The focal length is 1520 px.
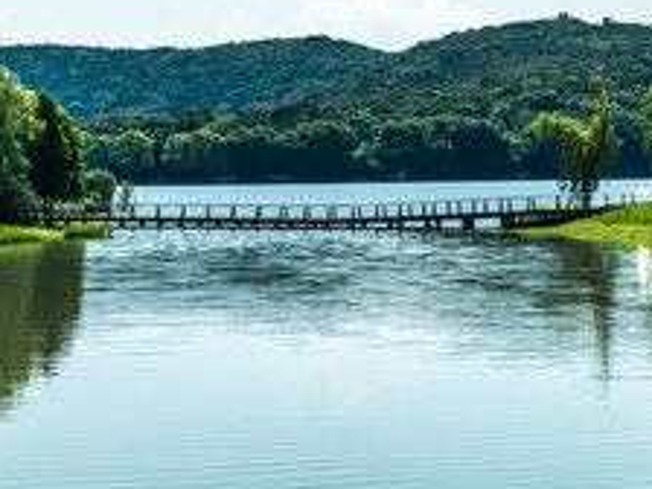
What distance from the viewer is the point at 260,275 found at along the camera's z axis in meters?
69.4

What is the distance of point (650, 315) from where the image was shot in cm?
4528

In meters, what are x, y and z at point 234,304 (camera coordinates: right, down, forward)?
(-3.18, 2.03, 53.01)

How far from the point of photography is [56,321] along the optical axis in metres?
46.5

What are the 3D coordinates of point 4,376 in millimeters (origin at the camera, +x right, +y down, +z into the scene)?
(-6930, 2825, 33111)

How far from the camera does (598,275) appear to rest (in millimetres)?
64859

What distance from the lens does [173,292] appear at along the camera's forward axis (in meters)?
58.9

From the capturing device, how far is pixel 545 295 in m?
54.7

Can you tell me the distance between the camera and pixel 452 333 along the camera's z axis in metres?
41.8

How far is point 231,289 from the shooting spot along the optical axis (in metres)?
60.4

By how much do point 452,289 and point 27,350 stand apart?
23793 mm

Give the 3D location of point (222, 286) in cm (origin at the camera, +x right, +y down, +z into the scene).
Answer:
(-420, 168, 6210)

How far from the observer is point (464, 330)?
139 feet
